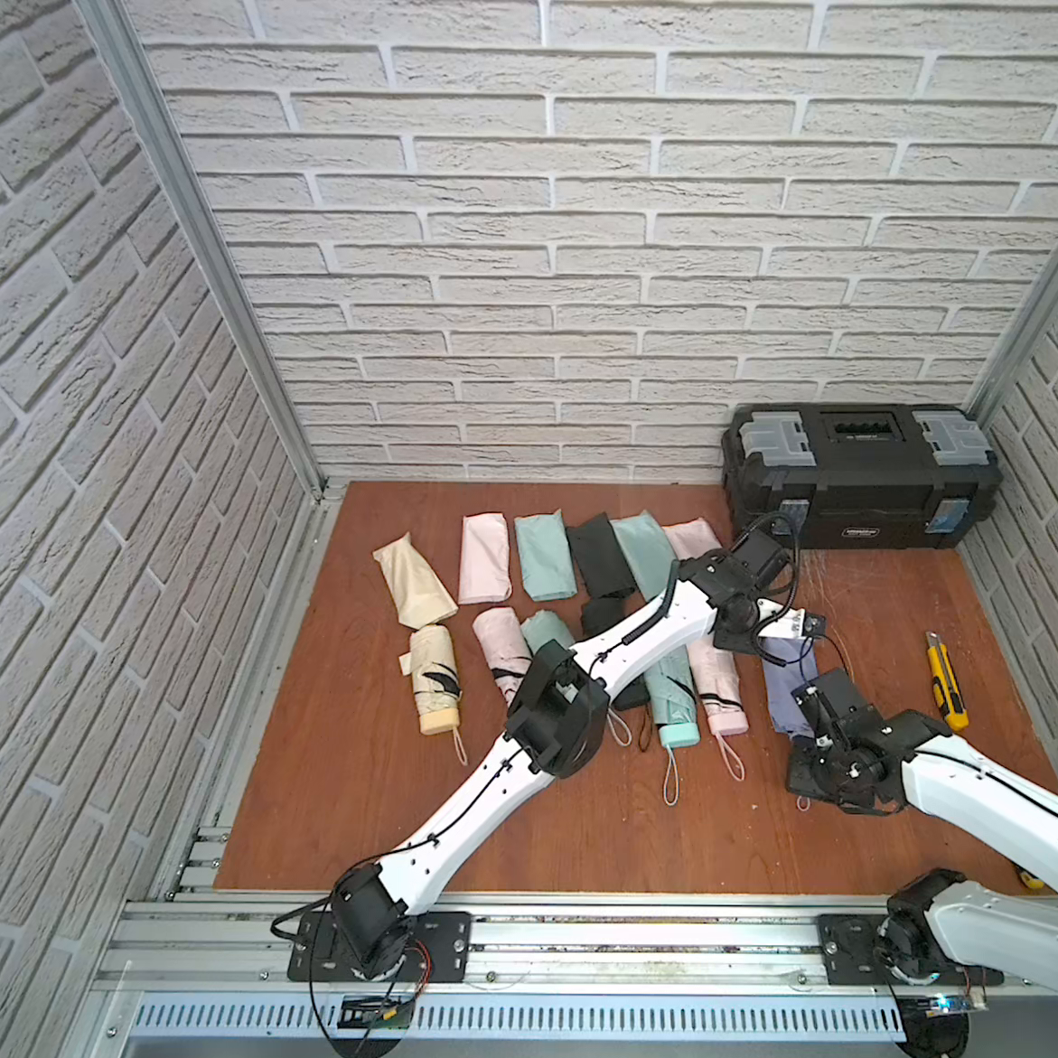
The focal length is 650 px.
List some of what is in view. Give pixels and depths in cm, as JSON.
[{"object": "black umbrella sleeve", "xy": [601, 564], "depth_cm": 109.8}, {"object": "beige folded umbrella", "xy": [429, 663], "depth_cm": 94.7}, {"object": "mint green sleeved umbrella", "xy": [543, 550], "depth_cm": 111.7}, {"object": "beige umbrella sleeve", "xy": [418, 595], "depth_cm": 104.0}, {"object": "yellow utility knife", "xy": [945, 686], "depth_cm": 95.6}, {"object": "black plastic toolbox", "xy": [895, 475], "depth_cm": 102.0}]
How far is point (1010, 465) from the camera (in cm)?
106.6
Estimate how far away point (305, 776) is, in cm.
88.6
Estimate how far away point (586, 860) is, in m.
0.82
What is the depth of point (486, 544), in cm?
110.9
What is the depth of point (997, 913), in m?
0.58
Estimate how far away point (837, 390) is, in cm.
113.0
